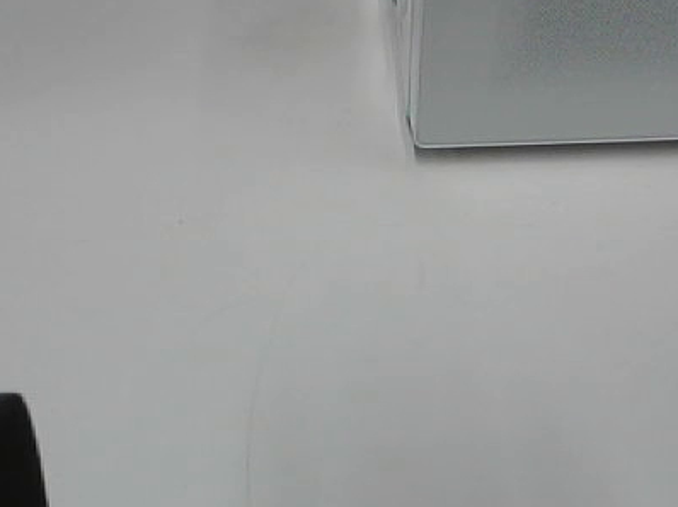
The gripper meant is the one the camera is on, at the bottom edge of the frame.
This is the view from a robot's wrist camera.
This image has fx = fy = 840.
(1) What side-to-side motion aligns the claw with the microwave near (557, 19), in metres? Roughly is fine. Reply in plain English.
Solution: Measured sideways from the fingers, the position of the microwave near (557, 19) is 0.10 metres right.
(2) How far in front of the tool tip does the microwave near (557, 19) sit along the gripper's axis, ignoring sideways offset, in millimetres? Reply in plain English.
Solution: The axial distance from the jaws to the microwave near (557, 19) is 376 millimetres.
